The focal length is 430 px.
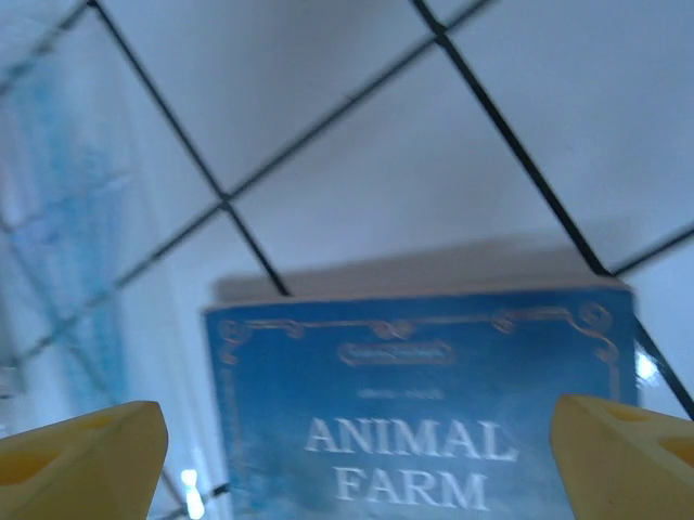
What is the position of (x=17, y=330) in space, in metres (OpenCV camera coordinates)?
(-0.155, 0.031, 0.200)

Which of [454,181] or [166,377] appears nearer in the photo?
[454,181]

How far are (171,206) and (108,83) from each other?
5.7 centimetres

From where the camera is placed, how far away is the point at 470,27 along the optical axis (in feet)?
0.47

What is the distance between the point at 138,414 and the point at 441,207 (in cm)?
11.2

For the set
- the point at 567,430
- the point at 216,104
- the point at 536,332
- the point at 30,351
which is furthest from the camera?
the point at 30,351

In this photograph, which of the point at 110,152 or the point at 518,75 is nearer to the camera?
the point at 518,75

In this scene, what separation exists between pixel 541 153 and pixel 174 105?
0.456ft

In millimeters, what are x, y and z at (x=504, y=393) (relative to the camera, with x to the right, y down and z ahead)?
(51, 42, 139)

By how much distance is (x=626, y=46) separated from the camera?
0.435ft

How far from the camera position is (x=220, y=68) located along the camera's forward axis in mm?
163

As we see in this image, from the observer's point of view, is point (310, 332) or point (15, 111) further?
point (15, 111)

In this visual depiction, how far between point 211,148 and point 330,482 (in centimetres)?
13.6

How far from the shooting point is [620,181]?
137 millimetres

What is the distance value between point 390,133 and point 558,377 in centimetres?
9.8

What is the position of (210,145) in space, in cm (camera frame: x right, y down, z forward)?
(-5.3, -4.7, 16.8)

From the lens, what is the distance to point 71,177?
184 millimetres

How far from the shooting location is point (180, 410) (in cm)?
18.5

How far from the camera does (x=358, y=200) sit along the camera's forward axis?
0.16 metres

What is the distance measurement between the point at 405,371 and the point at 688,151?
0.372 ft

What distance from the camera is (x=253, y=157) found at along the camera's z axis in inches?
6.49

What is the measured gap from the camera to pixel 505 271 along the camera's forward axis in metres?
0.15

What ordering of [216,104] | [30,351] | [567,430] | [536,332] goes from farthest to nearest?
[30,351], [216,104], [536,332], [567,430]
